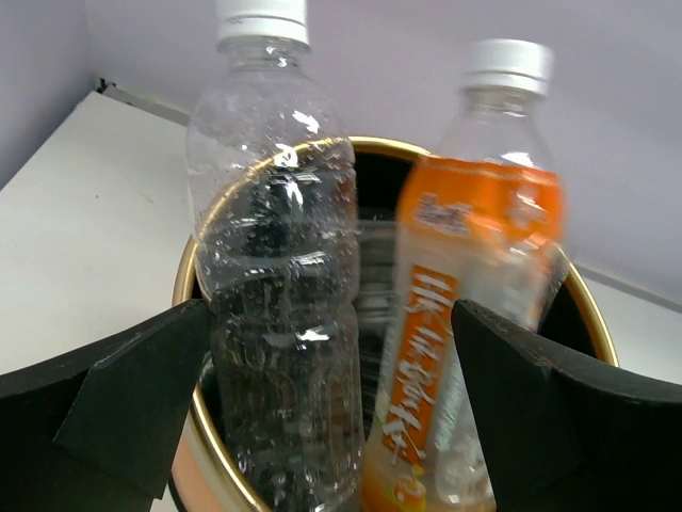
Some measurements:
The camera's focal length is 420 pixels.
right shift needed to reach the white cap at (503, 63)? Reply YES or NO.
Answer: YES
right shift needed to reach the bottle at (482, 216)? Reply YES or NO.
Answer: YES
Distance the end effector must still advance to draw even with the bottle at (482, 216)? Reply in plain English.
Answer: About 0.034 meters, forward only.
Still short of the white cap at (503, 63) after the jaws advance 0.04 meters straight ahead? Reply YES or NO.
Answer: YES
